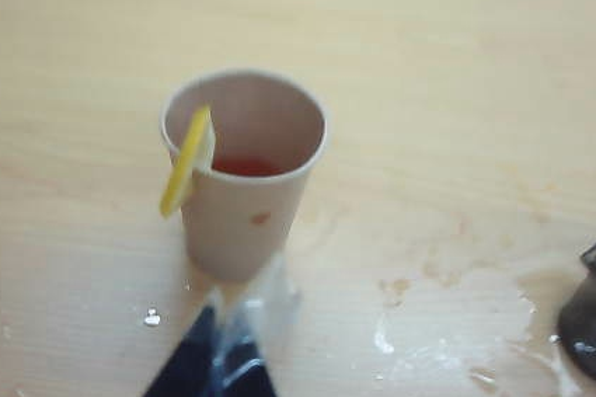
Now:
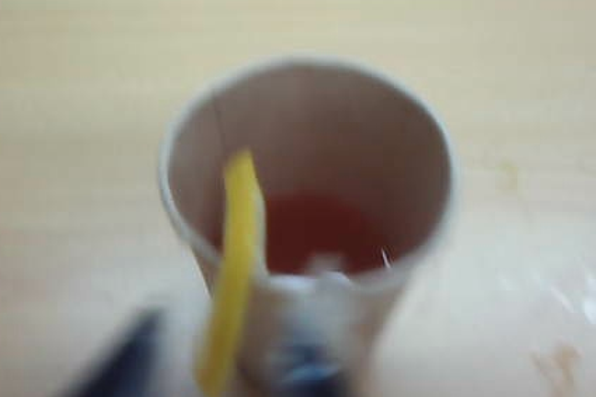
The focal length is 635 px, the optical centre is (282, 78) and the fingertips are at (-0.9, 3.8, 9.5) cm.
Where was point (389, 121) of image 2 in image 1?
[299, 111]
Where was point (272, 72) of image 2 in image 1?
[238, 75]
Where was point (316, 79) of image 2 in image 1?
[263, 84]
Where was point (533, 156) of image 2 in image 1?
[419, 169]
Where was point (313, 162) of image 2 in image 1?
[257, 135]
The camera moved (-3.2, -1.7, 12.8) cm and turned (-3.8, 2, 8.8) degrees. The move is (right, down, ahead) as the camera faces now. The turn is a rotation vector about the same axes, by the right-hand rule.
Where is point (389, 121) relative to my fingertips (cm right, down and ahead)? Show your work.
Match in image 1: (299, 111)
Lens distortion: small
With the camera's turn undone = (299, 111) rotated by (3.8, -2, -8.8) degrees = (279, 68)
Parallax in x = 279 − 389 = -110 px
Pixels from centre = 279 − 282 = -3 px
Depth = (focal length × move right − pixels from centre × move ahead) / parallax = (635 × (-3.2) − (-3) × 12.8) / (-110) = (-2032 − (-38.4)) / (-110) = -1993.6 / (-110) = 18.1 cm
Right of the camera = (x − centre x) × depth / focal length = (389 − 282) × 18.1 / 635 = 3.0 cm
Down from the camera = (y − centre y) × depth / focal length = (121 − 78) × 18.1 / 635 = 1.2 cm
From the fingertips = (right, down, depth) − fingertips = (3.0, 1.2, 18.1) − (-0.9, 3.8, 9.5) = (3.9, -2.6, 8.6) cm
Between the fingers? no
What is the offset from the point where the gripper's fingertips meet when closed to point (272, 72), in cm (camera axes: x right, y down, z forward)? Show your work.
Match in image 1: (238, 75)
Lens distortion: small
With the camera's turn undone = (238, 75) rotated by (3.8, -2, -8.8) degrees = (212, 41)
Parallax in x = 212 − 272 = -60 px
Pixels from centre = 212 − 282 = -70 px
Depth = (focal length × move right − pixels from centre × move ahead) / parallax = (635 × (-3.2) − (-70) × 12.8) / (-60) = (-2032 − (-896)) / (-60) = -1136 / (-60) = 18.9 cm
Right of the camera = (x − centre x) × depth / focal length = (272 − 282) × 18.9 / 635 = -0.3 cm
Down from the camera = (y − centre y) × depth / focal length = (72 − 78) × 18.9 / 635 = -0.2 cm
From the fingertips = (right, down, depth) − fingertips = (-0.3, -0.2, 18.9) − (-0.9, 3.8, 9.5) = (0.6, -4.0, 9.4) cm
Between the fingers? no
